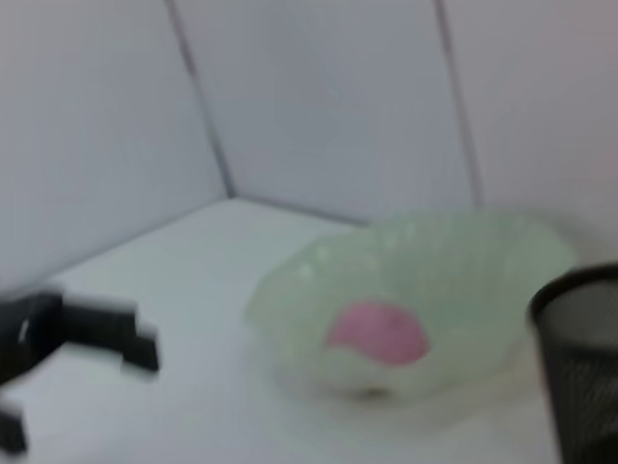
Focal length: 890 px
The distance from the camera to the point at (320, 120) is 83.8 cm.
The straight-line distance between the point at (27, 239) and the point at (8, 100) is 14.4 cm.
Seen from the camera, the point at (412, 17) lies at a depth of 68.5 cm.
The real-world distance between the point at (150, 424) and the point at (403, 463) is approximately 19.3 cm.
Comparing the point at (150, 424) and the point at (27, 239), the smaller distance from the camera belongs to the point at (150, 424).
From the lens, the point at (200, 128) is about 100.9 cm away.
